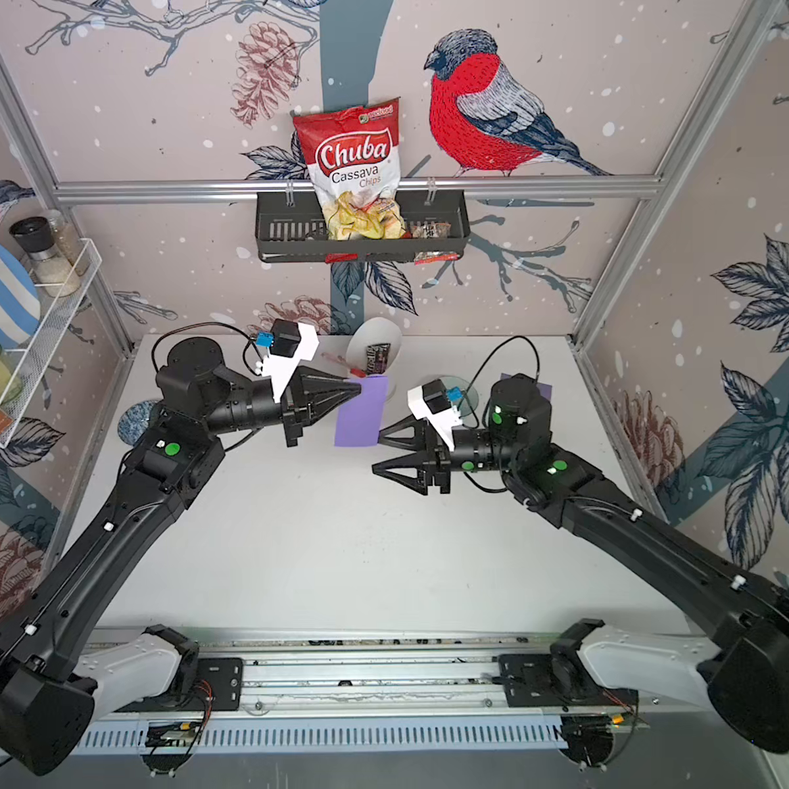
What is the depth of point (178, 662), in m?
0.643
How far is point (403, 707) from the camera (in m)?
0.738
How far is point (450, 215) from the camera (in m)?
0.953
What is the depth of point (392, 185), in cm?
87.5
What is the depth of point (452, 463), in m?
0.631
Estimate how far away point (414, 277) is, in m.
1.171
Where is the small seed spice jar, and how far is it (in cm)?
(66, 236), 86.1 cm
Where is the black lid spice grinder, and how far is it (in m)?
(33, 236), 0.796 m
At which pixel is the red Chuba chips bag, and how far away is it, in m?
(353, 155), 0.815 m
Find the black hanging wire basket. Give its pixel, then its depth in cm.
(290, 225), 96.1 cm
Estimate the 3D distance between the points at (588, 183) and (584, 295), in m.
0.336
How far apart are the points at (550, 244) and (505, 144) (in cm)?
29.3
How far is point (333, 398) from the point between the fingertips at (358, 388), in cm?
3.3
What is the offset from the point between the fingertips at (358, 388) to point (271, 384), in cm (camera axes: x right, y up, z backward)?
-10.4, 0.6, 3.0
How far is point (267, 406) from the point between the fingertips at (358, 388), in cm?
11.6
